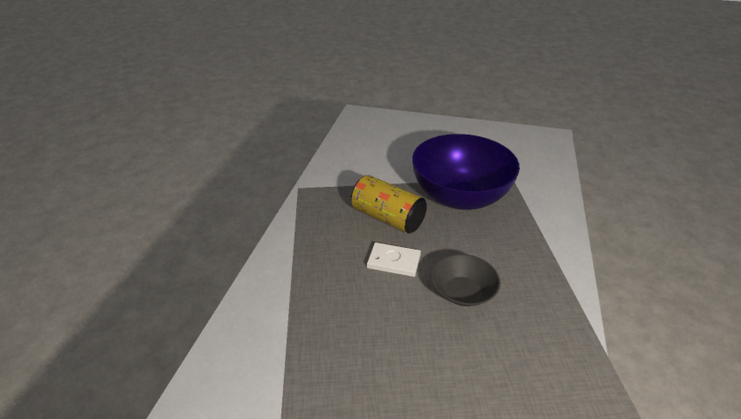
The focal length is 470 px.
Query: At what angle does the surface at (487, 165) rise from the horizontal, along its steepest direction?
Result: 55 degrees.
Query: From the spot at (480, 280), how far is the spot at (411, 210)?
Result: 15.6 cm.
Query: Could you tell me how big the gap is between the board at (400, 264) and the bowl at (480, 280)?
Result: 3.5 cm.
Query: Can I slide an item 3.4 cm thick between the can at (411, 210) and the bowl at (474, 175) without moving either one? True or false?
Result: False.
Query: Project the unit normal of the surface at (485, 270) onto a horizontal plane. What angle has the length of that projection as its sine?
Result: 56 degrees.
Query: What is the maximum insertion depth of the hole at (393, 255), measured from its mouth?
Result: 0.3 cm.
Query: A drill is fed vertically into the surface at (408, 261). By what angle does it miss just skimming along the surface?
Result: 90 degrees.
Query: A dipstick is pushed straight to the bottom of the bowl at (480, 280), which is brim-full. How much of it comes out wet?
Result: 2.8 cm.
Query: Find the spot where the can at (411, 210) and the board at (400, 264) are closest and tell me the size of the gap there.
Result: 3.1 cm.
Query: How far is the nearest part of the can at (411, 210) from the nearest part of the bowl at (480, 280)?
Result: 8.9 cm.
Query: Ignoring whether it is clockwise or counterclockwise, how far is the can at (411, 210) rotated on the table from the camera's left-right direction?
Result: 37 degrees.
